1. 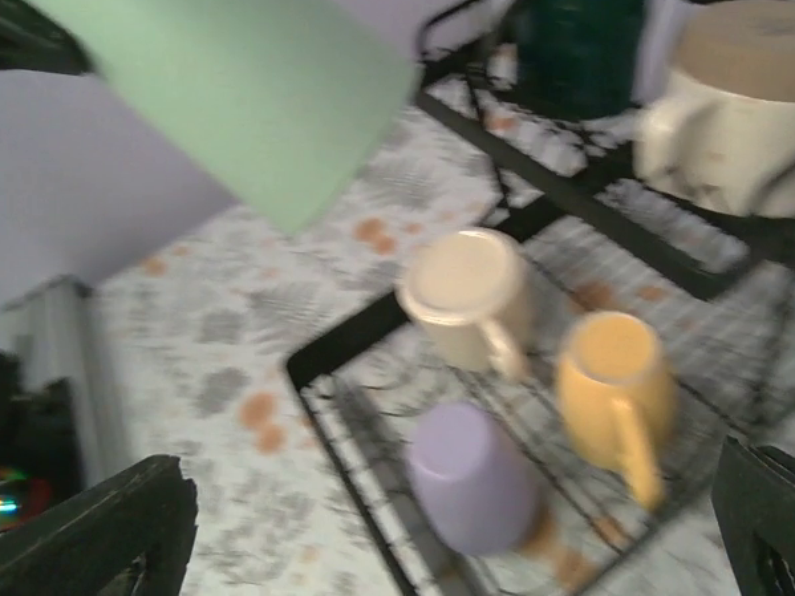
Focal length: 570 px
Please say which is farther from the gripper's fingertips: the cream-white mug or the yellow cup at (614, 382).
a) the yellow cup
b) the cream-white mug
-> b
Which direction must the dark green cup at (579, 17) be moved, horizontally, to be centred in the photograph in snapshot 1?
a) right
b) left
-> b
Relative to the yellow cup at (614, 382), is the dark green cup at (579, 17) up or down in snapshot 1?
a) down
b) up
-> b
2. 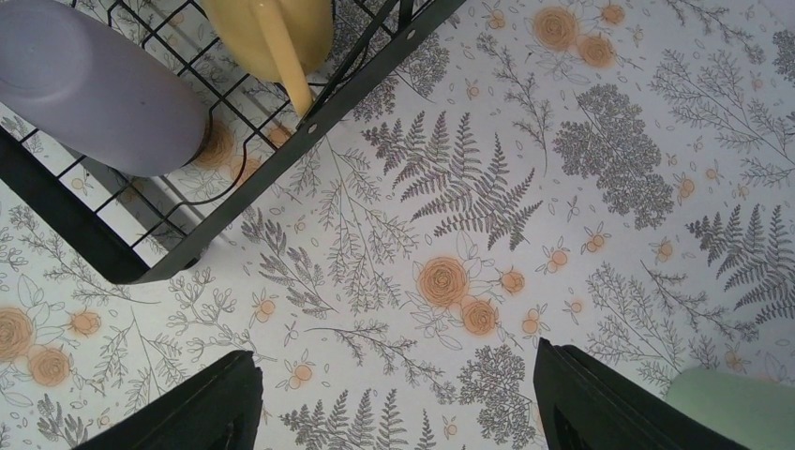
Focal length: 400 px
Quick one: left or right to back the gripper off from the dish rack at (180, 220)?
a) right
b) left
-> a
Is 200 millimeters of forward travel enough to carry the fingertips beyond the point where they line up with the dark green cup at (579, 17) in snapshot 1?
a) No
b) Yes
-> a
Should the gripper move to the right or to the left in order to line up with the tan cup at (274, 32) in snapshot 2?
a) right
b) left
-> b
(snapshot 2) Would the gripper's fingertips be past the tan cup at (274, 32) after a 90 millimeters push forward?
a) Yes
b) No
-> b
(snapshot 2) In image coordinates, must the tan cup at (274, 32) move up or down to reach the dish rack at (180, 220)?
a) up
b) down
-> b
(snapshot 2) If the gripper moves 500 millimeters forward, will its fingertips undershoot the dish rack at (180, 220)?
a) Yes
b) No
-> b
